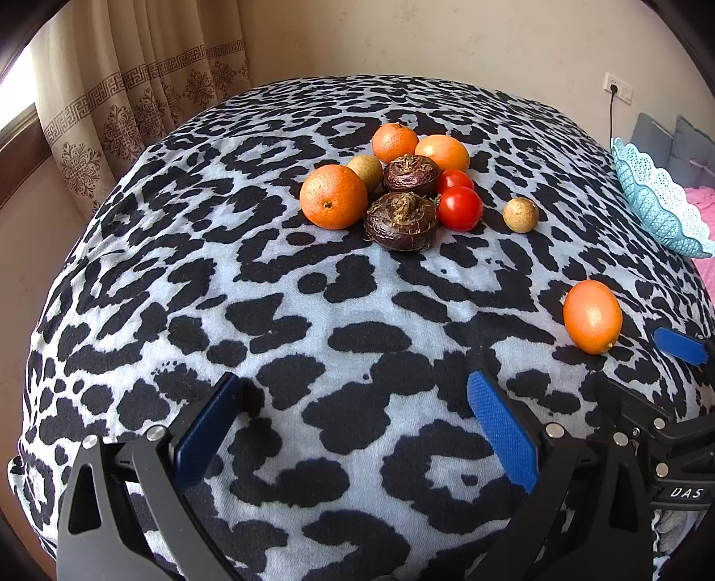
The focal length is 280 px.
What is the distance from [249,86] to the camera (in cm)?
81.8

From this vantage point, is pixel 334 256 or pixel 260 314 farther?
pixel 334 256

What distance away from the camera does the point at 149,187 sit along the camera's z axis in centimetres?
20.3

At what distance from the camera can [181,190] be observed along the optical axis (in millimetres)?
202

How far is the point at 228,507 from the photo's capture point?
0.08 m

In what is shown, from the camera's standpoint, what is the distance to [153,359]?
11.3cm

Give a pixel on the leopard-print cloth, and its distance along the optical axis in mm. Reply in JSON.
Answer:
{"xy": [267, 313], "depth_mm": 131}

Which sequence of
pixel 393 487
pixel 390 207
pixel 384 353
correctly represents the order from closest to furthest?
pixel 393 487 → pixel 384 353 → pixel 390 207

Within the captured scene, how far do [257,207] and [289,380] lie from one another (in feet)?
0.43

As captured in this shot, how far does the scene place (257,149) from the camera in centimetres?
23.3

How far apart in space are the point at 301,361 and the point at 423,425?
0.06m

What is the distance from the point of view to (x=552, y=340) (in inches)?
4.53

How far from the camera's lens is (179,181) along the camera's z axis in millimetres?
213

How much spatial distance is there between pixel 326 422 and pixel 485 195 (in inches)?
7.66

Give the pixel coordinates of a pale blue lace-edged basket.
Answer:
(657, 200)

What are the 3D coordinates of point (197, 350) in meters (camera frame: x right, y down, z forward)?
(-0.077, 0.027, 0.117)

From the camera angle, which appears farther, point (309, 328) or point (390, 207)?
point (390, 207)

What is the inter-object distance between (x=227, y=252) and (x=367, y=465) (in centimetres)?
14.1

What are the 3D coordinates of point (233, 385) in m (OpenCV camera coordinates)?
(-0.048, 0.036, 0.099)
